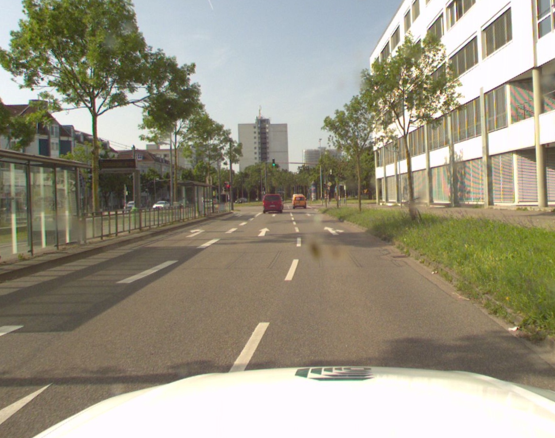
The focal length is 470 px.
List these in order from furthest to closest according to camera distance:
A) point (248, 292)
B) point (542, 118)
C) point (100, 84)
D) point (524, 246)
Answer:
point (542, 118), point (100, 84), point (524, 246), point (248, 292)

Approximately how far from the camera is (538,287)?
5.90 m

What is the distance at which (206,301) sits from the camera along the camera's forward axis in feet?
23.8

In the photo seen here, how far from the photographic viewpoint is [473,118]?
91.0ft

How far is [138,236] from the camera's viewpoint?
18.1 meters

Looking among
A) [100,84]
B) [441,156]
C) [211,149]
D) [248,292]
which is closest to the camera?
[248,292]

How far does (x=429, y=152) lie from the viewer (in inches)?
1404

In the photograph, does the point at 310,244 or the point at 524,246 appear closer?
the point at 524,246

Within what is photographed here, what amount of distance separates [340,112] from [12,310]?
1061 inches

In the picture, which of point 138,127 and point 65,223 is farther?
point 138,127

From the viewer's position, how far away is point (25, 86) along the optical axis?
656 inches

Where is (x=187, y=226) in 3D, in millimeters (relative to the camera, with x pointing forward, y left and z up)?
(26534, 4777, -355)

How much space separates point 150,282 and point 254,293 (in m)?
2.27

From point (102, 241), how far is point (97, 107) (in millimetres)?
4975

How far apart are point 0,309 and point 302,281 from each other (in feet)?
14.9

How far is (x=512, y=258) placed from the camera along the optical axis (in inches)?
299

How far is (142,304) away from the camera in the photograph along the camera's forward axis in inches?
280

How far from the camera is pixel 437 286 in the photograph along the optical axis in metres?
7.63

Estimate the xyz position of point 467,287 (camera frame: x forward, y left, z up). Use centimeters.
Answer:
(701, -298, -104)

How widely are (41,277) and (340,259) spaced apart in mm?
6377

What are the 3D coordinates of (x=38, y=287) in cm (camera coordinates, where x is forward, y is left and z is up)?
(880, 412, -115)

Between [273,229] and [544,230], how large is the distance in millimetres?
14246

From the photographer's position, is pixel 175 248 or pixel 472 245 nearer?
pixel 472 245
